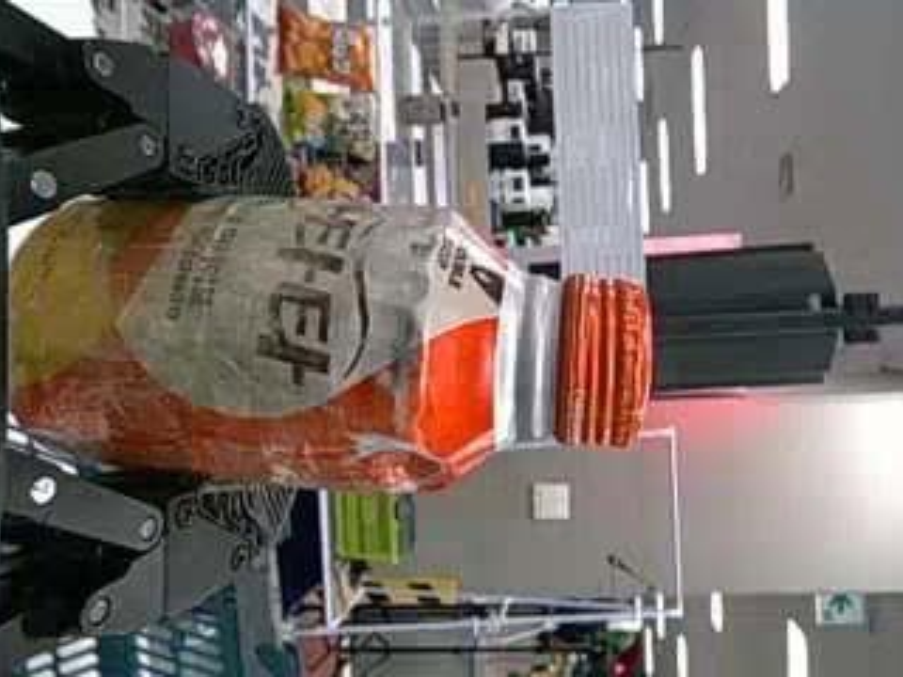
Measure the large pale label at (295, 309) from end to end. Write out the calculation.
Real size ≈ 7.9 cm
Opposite edges: (129, 302), (495, 318)
Size in pixels = sqrt((495 - 129)^2 + (318 - 302)^2) = 366 px
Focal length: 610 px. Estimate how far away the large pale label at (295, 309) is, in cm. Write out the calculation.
Depth = focal length * real size / size in pixels = 610 * 7.9 / 366 = 13.2 cm
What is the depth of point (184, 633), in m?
0.46
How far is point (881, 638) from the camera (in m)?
2.85
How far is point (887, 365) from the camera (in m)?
2.76
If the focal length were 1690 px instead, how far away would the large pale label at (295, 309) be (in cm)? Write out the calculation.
Depth = focal length * real size / size in pixels = 1690 * 7.9 / 366 = 36.5 cm
